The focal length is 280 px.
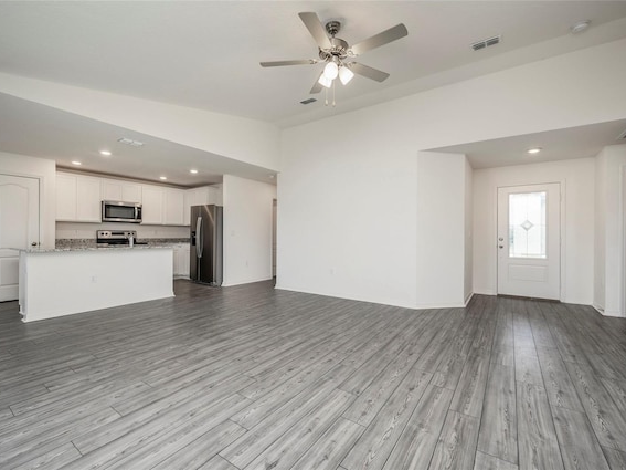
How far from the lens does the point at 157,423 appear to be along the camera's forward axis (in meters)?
1.77

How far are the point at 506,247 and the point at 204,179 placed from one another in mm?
7083

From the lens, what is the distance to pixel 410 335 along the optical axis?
3.27 m

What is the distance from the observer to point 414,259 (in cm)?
444

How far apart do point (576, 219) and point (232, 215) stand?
661cm

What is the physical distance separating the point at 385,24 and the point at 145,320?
4.58m

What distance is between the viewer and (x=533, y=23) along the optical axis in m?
2.80

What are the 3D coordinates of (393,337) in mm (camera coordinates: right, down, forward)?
(931, 1183, 3203)

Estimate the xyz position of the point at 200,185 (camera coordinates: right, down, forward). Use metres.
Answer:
(-3.29, -1.45, 8.25)

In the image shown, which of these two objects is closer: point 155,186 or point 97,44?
point 97,44

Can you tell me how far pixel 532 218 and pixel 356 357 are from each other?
461cm

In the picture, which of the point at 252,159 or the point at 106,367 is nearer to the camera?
the point at 106,367

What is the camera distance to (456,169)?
451cm

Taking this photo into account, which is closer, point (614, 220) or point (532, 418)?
point (532, 418)

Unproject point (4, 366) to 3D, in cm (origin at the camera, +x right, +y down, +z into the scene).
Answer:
(-273, 116, 254)

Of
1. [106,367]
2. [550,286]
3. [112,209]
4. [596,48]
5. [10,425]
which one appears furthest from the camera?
[112,209]

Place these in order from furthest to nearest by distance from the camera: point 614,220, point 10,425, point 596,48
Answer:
point 614,220
point 596,48
point 10,425

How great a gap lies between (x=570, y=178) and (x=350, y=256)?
13.2 ft

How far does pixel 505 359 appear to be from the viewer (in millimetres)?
2617

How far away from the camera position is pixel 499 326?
3.55m

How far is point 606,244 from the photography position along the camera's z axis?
397cm

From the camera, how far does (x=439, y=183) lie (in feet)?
14.7

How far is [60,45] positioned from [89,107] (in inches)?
33.9
